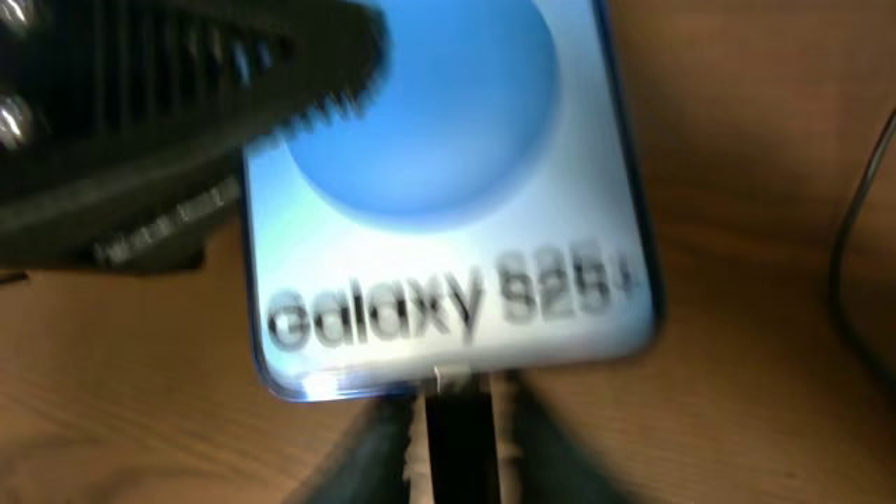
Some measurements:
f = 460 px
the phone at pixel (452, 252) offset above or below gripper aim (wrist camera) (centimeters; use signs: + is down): -4
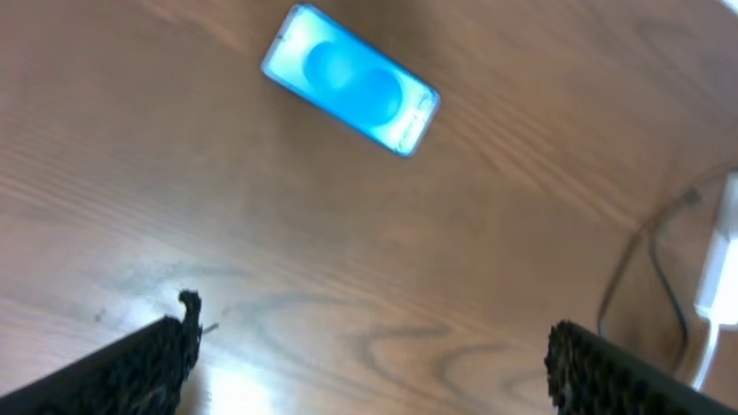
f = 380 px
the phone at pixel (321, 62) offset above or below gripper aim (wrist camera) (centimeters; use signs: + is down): -4
